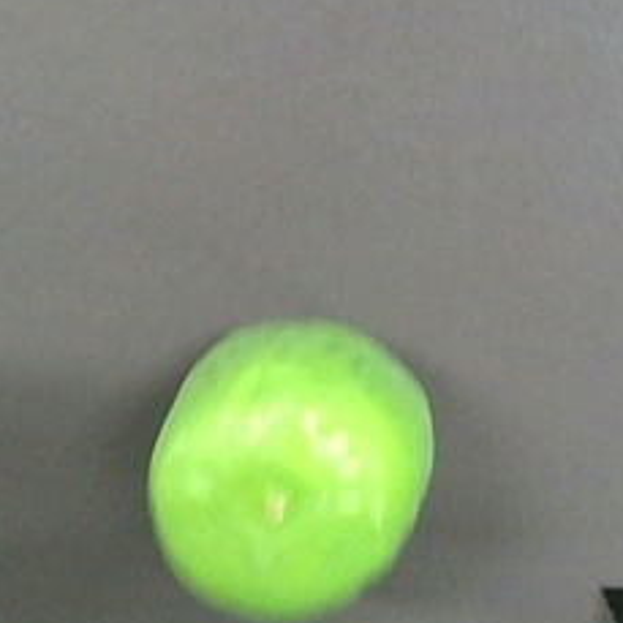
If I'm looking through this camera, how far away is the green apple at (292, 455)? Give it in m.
0.250 m
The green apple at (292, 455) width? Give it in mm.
66 mm
